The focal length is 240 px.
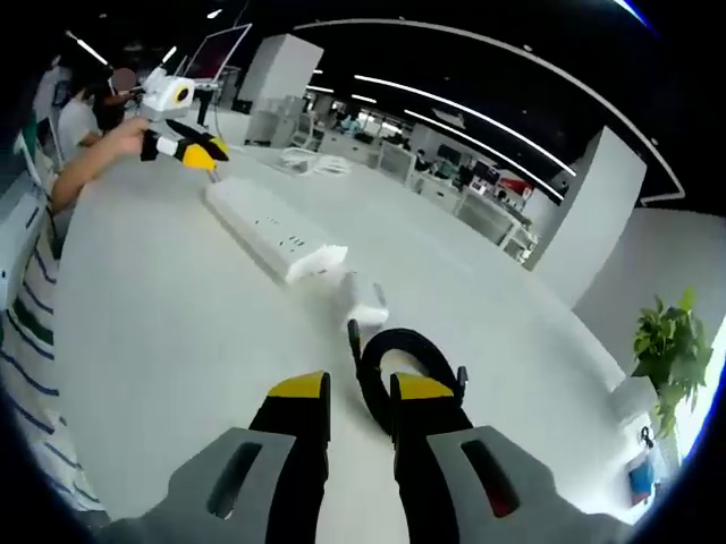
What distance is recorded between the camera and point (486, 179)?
444.6 centimetres

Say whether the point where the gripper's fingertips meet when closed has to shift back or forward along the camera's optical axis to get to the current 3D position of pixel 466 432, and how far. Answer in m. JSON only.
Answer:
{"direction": "back", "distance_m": 0.067}

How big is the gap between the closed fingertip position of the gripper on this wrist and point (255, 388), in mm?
84

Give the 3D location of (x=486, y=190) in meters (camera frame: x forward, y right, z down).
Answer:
(4.496, 2.692, -1.744)

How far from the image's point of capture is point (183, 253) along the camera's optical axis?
0.20m

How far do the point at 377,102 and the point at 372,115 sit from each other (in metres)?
0.33

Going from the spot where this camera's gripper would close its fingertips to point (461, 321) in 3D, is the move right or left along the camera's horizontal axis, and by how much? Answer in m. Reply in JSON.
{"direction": "right", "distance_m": 0.124}

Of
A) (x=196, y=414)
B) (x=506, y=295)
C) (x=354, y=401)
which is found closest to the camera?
(x=196, y=414)

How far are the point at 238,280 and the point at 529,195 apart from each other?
19.316 ft

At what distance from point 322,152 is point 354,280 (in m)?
3.13

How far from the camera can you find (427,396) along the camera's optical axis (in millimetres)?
87

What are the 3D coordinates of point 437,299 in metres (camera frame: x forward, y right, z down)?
(0.324, 0.106, 0.039)

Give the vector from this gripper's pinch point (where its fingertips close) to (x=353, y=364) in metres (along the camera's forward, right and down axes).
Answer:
(0.062, -0.018, 0.022)

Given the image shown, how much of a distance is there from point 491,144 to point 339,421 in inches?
215.34

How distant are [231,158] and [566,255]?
291.0cm

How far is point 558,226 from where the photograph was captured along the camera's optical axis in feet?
6.20

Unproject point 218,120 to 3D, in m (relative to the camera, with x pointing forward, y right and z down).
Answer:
(1.502, -1.234, -1.306)

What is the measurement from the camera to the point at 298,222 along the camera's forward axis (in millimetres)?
274

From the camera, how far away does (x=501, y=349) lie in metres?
0.29

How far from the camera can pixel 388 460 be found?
0.13 metres

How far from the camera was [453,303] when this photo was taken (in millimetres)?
334

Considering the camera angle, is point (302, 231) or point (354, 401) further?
point (302, 231)

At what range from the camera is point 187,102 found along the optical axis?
22.4cm

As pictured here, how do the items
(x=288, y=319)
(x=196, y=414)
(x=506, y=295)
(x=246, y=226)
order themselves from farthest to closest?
(x=506, y=295) → (x=246, y=226) → (x=288, y=319) → (x=196, y=414)

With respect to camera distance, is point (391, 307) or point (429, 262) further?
point (429, 262)

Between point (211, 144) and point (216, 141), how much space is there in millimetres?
15

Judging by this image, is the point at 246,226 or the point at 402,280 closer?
the point at 246,226
